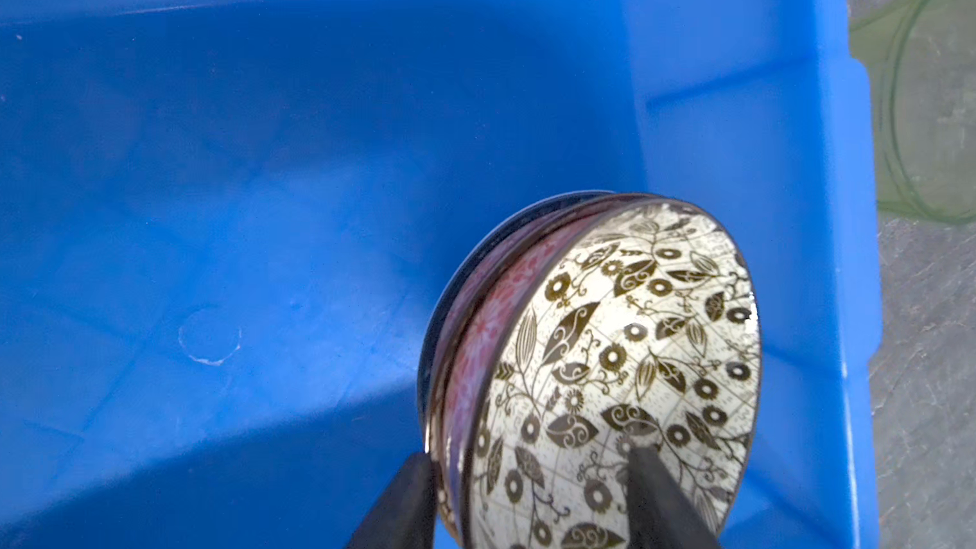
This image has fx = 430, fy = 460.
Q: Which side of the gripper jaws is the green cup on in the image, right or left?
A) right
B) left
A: A
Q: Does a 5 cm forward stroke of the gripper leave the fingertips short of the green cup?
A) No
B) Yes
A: B
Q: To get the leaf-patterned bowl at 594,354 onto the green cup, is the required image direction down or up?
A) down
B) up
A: B
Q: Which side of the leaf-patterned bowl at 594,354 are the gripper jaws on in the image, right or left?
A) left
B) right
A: A
